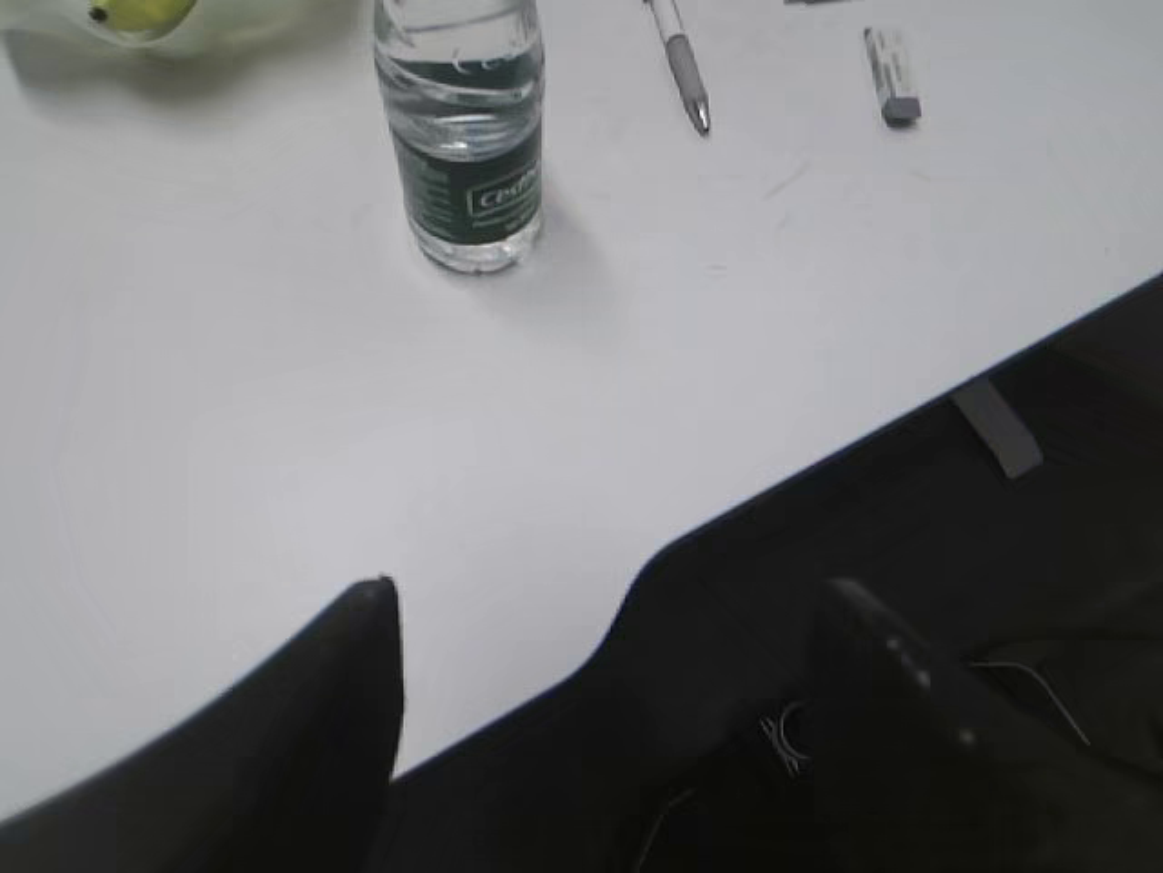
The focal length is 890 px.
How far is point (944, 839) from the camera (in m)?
0.08
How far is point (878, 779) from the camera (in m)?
0.09
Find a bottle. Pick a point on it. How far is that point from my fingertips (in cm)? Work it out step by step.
Where the fingertips would meet: at (602, 666), depth ≈ 12.0 cm
Bottle: at (467, 137), depth ≈ 30.3 cm
Forward = object depth - fingertip depth = 30.3 - 12.0 = 18.3 cm
Right of the fingertips ≈ -4.1 cm
Down from the fingertips ≈ -12.5 cm
Distance = √(forward² + right² + down²) = √(18.3² + (-4.1)² + (-12.5)²) = 22.5 cm
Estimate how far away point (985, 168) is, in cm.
42.1
